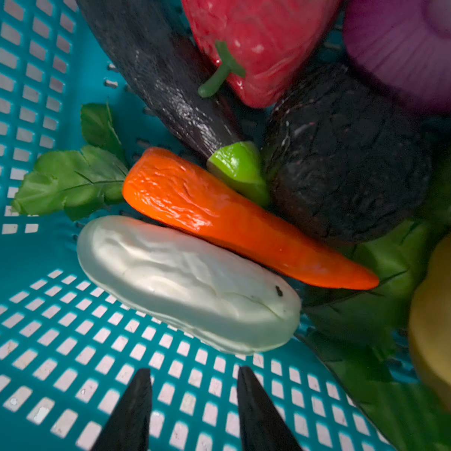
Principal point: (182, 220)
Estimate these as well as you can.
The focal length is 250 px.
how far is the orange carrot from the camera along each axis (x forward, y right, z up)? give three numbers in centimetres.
(13.8, -1.1, 2.3)
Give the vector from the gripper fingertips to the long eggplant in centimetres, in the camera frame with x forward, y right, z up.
(3.2, -1.3, 12.9)
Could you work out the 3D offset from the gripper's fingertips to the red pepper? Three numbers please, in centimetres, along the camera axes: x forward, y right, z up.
(1.0, 3.0, 12.4)
